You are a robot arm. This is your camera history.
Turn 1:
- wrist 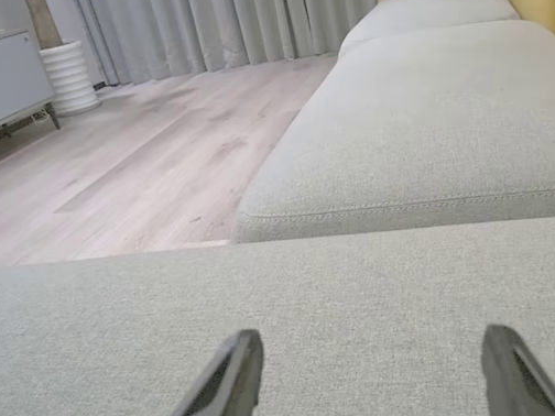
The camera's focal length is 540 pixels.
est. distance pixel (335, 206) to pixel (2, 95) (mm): 2626
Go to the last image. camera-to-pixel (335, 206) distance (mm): 644
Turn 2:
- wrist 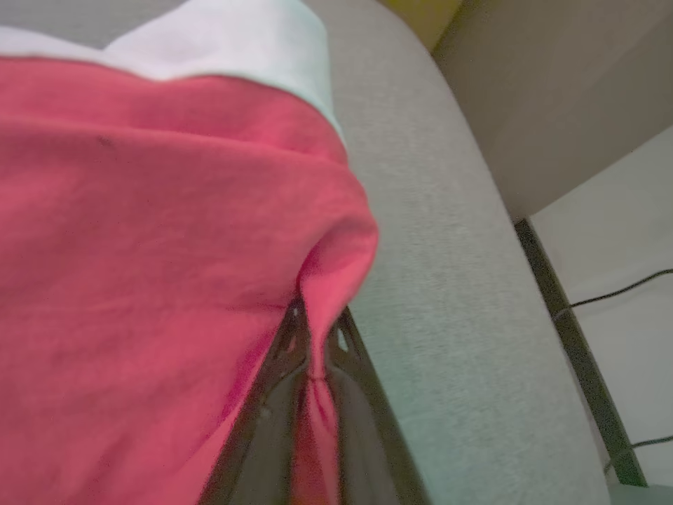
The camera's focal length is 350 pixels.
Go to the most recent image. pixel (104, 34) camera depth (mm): 190
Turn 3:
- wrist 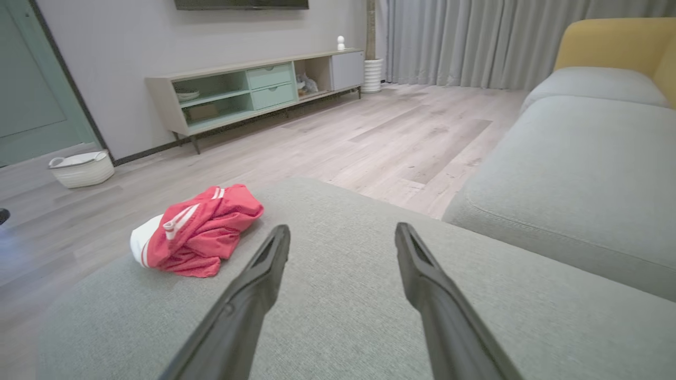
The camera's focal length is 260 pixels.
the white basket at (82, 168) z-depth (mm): 1490
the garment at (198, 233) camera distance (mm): 354
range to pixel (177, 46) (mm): 1815
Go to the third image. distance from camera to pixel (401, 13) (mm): 3288
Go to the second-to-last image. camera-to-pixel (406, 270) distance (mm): 192
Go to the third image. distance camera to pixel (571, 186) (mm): 480
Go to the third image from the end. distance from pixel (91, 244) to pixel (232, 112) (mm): 1291
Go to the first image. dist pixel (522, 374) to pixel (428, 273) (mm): 297
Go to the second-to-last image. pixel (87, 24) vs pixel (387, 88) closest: pixel (87, 24)
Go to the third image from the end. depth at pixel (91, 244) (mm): 1624
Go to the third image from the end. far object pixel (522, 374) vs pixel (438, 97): pixel (438, 97)
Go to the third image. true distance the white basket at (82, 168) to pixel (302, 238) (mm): 1854
